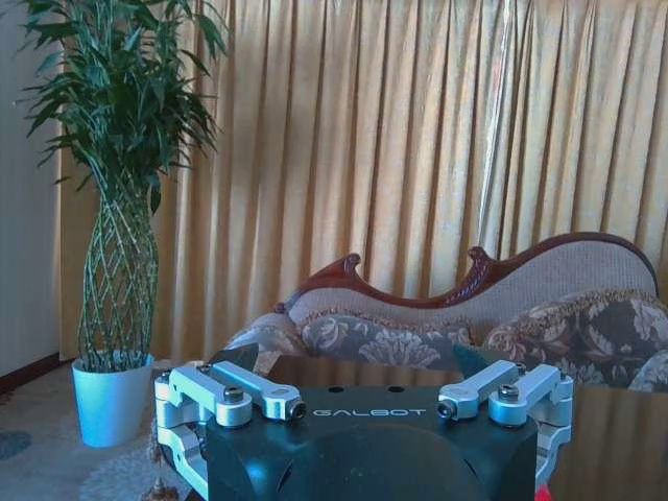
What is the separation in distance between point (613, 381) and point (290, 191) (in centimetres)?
179.5

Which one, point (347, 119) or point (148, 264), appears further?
point (347, 119)

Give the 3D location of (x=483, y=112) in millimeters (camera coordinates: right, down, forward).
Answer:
(836, -810, 2301)

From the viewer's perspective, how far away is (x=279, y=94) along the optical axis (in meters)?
2.37

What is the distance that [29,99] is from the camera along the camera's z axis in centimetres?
214.6

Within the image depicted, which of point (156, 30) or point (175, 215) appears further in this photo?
point (175, 215)

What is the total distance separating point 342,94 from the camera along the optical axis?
2347mm

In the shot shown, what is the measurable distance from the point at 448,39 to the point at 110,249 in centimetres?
206.5

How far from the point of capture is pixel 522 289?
180.2 centimetres

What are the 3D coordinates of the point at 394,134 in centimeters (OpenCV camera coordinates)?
(33.5, -69.6, 234.1)

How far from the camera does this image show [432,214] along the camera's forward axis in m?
2.38

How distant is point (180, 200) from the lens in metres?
2.44

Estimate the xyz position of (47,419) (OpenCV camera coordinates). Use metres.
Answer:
(-1.379, 0.782, 1.952)

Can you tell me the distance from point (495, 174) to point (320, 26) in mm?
1300

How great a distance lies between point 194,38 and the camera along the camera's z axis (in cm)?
234.2

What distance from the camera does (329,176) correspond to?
2.40 meters

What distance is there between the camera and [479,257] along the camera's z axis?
1867mm

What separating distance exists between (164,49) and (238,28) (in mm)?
718

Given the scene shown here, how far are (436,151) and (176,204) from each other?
155.7cm

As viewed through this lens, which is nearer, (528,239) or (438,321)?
(438,321)

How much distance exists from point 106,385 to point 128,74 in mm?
1284
